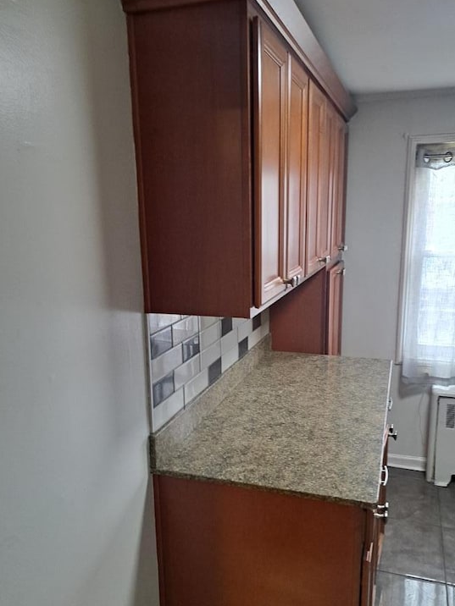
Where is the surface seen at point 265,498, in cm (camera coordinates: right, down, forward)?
(11, 54, 130)

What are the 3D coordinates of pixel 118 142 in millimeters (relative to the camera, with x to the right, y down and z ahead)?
(-262, -385, 1146)

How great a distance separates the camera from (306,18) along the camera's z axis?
64.5 inches

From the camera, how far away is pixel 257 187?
1.19 m

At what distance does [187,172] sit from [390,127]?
2124 millimetres

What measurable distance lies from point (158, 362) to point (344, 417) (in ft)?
2.47

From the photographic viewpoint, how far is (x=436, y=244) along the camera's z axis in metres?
2.91

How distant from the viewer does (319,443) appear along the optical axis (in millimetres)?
1505

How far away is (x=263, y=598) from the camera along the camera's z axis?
135 cm

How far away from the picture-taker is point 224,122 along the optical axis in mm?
1148

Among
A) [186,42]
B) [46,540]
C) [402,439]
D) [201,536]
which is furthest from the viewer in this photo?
[402,439]

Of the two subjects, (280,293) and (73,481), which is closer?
(73,481)

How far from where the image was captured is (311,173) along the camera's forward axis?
72.6 inches

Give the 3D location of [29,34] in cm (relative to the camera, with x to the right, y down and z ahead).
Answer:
(-36, -48, 86)

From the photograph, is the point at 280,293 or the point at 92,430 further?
the point at 280,293

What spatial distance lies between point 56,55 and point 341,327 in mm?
2547

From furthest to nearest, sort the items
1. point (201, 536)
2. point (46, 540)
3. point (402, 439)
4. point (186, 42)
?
point (402, 439), point (201, 536), point (186, 42), point (46, 540)

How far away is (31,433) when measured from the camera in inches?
34.7

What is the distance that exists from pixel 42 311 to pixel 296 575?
3.31 ft

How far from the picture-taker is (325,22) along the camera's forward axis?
1.68 meters

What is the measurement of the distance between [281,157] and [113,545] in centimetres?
115

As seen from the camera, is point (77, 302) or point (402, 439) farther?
point (402, 439)

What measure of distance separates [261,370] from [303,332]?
0.39 meters
